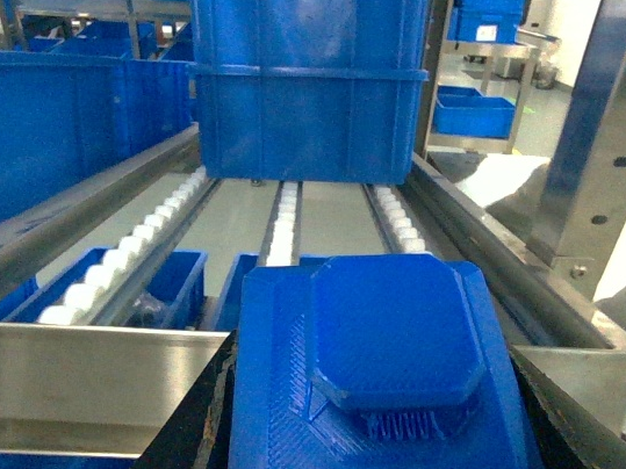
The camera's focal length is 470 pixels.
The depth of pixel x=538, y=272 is 38.3 centimeters.
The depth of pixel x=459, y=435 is 6.4 centimeters.
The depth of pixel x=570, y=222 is 37.6 centimeters.
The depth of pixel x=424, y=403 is 6.2 centimeters.
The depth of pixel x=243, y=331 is 7.7 centimeters.
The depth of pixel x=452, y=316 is 7.1 centimeters.
